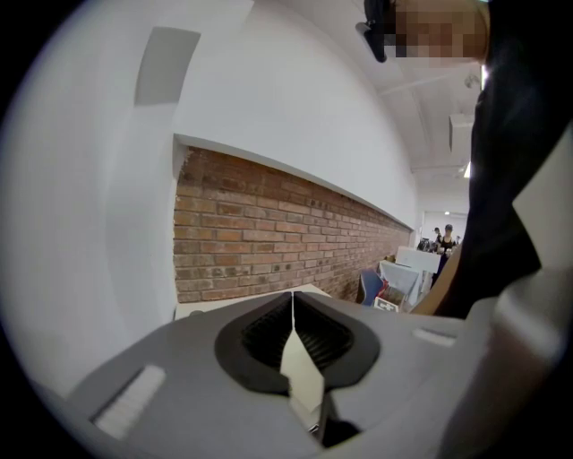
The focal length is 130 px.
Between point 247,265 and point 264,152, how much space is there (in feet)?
1.702

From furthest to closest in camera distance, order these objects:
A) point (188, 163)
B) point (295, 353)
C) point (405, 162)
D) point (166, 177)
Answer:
point (405, 162) > point (188, 163) > point (295, 353) > point (166, 177)

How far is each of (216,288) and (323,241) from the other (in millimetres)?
734

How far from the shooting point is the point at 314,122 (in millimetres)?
599

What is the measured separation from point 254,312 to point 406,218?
3.152 metres

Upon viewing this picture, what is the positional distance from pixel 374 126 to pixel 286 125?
1230mm

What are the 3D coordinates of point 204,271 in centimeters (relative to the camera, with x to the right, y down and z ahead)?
(-36.6, 18.6, 53.3)

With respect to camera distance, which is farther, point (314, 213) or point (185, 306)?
point (314, 213)

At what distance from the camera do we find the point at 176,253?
46.3cm

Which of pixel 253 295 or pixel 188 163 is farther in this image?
pixel 253 295

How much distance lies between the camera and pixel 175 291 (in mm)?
456

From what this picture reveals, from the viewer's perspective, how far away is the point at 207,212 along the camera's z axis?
52.3cm

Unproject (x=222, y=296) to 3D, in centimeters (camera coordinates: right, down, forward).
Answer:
(-31.4, 32.6, 58.4)

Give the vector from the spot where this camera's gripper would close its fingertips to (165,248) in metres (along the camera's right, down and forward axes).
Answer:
(-0.459, 0.018, 0.289)

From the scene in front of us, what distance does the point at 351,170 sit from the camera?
0.821 metres

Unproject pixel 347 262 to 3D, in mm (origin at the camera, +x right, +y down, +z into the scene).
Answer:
(569, 306, 1181)

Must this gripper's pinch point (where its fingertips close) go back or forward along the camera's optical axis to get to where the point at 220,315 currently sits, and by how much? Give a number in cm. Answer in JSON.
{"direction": "back", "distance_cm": 4.3}

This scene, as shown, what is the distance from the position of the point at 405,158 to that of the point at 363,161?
2.265 m

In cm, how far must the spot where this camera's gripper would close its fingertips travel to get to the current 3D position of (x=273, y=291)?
71.6

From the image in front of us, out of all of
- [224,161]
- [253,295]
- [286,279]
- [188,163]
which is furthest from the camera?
[286,279]

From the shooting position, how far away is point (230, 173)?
0.557 meters

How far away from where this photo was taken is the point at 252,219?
0.641m

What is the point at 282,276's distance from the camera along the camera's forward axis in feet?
2.541

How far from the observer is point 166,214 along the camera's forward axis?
0.401 meters

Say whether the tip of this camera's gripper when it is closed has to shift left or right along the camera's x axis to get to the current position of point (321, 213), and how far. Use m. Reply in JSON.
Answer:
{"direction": "right", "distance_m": 0.233}

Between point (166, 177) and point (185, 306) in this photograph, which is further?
point (185, 306)

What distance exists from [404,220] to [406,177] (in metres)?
0.901
